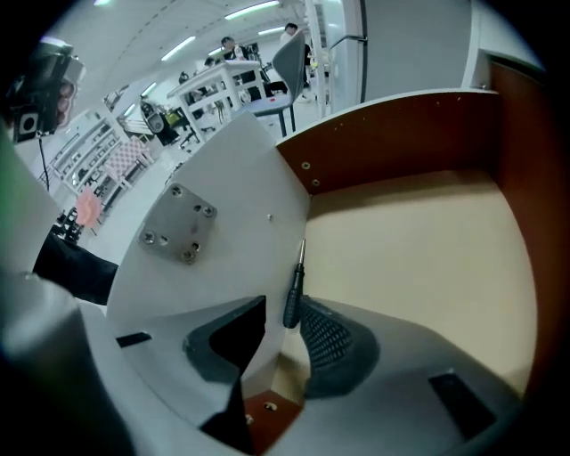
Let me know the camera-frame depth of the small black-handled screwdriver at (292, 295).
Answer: 143 mm
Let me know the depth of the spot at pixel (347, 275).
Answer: 127 mm
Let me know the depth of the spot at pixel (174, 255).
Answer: 62 mm
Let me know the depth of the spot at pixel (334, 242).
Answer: 152 mm
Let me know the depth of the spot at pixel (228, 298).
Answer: 89 mm
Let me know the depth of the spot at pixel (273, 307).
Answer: 124 mm
